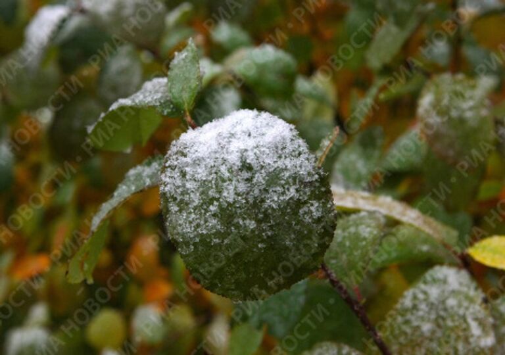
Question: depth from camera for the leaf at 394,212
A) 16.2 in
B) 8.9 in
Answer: B) 8.9 in

